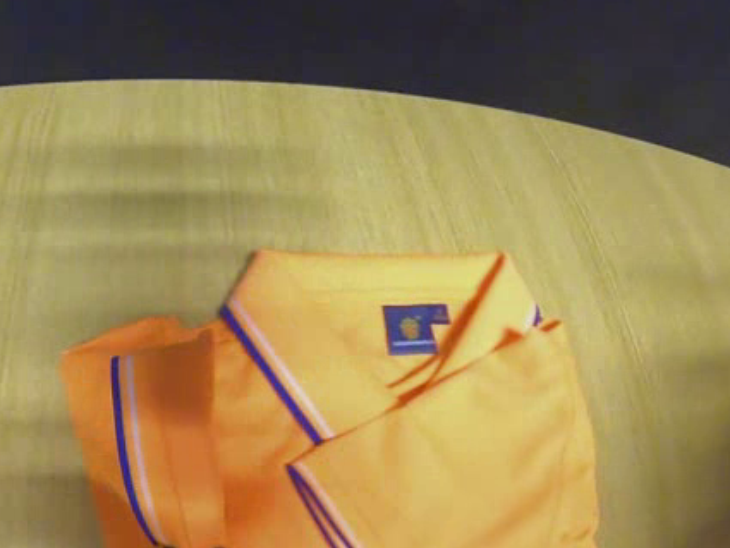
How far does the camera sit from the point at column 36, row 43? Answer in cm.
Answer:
Approx. 29.5 cm.
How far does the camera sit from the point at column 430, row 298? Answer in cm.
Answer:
Approx. 30.7 cm.
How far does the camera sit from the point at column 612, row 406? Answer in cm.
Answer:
Approx. 31.4 cm.
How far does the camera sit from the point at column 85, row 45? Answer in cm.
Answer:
Approx. 30.9 cm.
